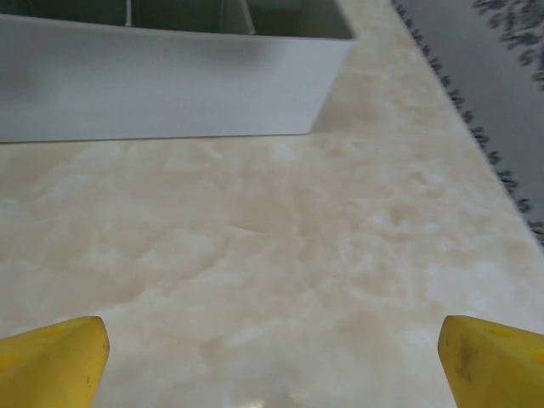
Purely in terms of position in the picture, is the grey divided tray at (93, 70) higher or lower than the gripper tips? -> higher
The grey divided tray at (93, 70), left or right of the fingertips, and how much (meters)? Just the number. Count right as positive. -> -0.089
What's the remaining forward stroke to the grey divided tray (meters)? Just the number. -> 0.110
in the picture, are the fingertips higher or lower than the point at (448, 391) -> higher
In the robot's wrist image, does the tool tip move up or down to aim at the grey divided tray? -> up
